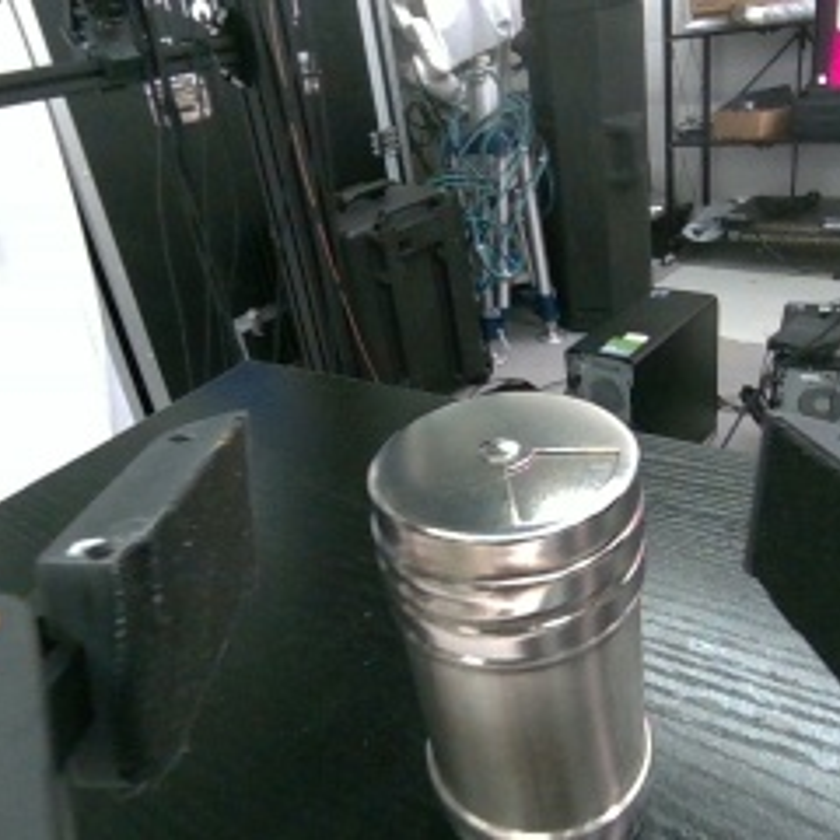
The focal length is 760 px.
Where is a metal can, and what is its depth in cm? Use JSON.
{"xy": [502, 481], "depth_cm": 11.1}
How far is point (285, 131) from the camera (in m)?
1.231
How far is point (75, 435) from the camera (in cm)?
176.2
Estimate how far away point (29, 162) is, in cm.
160.1
